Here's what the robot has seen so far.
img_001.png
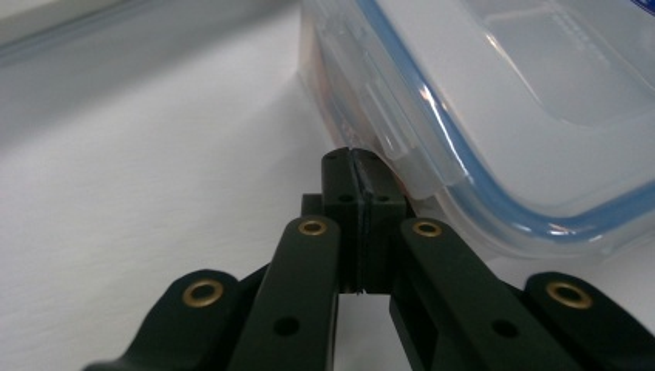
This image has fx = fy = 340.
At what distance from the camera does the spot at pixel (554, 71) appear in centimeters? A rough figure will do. ~18cm
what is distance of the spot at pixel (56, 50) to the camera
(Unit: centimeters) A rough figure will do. ~14cm
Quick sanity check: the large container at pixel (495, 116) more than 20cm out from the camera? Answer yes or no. No
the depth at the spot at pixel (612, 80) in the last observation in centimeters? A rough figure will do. ~18cm
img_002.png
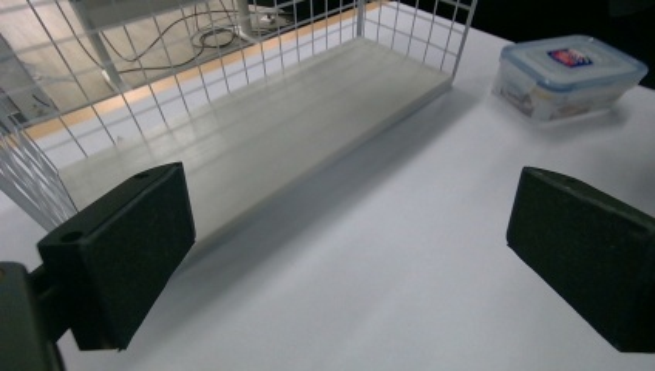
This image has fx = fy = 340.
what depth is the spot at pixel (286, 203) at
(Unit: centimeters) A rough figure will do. ~28cm
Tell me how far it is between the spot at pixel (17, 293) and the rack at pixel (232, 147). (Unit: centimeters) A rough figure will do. ~27cm
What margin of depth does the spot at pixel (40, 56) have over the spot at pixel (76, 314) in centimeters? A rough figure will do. ~168cm
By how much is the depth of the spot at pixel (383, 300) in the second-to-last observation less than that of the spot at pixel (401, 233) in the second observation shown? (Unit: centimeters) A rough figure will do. 16cm
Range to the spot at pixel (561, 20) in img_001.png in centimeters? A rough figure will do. ~20cm
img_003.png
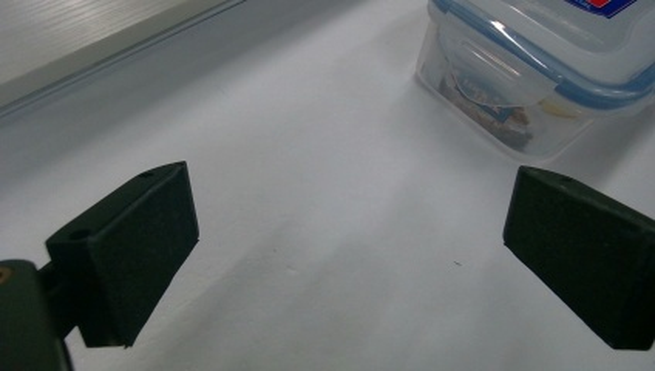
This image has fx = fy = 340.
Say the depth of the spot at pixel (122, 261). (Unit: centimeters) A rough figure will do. ~7cm
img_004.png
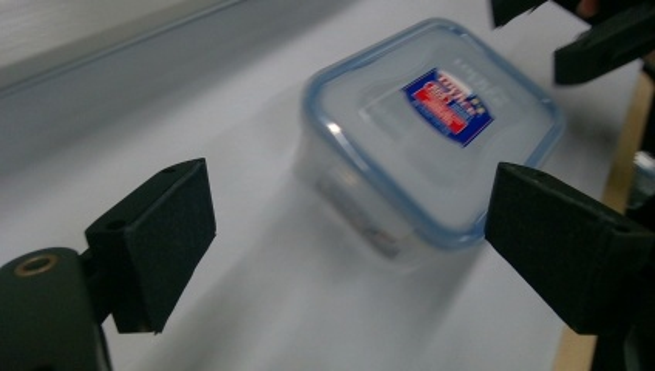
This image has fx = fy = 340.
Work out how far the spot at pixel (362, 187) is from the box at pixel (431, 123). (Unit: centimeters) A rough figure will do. ~4cm
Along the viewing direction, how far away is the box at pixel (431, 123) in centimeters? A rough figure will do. ~14cm
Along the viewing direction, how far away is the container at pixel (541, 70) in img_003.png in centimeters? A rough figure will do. ~12cm
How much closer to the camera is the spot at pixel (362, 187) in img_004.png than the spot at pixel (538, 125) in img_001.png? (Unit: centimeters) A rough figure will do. 3cm
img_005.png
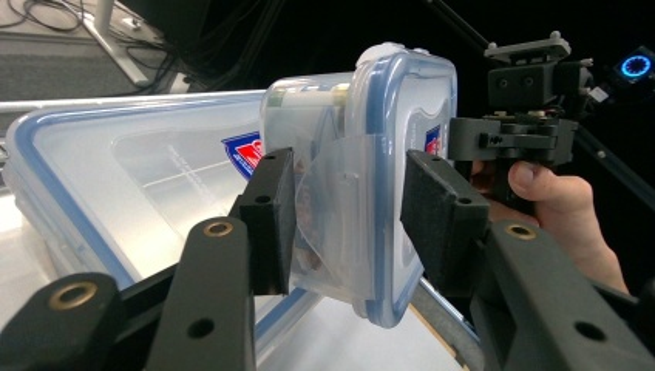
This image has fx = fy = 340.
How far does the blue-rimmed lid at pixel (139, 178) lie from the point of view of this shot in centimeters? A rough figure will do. ~14cm
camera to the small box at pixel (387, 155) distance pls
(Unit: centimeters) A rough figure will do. ~11cm
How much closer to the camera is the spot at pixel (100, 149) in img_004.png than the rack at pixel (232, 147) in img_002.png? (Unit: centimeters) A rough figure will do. 16cm
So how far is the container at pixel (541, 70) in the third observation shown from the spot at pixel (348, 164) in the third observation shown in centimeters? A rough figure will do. ~8cm
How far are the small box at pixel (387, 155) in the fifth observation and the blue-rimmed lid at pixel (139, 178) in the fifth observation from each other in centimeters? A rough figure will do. ~10cm
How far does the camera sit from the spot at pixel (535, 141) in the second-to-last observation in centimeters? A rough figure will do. ~16cm
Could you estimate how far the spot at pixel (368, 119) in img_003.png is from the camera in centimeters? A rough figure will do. ~16cm
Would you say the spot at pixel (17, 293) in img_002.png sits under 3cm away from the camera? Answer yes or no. No
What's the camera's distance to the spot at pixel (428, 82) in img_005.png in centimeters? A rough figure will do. ~16cm
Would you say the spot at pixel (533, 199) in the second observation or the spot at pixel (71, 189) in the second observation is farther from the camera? The spot at pixel (71, 189) in the second observation
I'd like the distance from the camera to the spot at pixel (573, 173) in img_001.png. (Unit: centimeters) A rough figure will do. ~15cm
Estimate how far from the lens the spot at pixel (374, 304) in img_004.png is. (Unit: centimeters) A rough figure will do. ~15cm
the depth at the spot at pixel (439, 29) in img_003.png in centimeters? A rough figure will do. ~15cm
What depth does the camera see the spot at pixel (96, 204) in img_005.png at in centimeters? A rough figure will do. ~12cm
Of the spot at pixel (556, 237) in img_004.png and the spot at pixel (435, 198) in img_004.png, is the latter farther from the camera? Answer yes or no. Yes
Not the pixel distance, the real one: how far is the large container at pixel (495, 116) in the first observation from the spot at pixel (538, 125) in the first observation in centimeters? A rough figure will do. ~2cm
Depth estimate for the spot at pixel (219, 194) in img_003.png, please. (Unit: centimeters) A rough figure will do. ~14cm
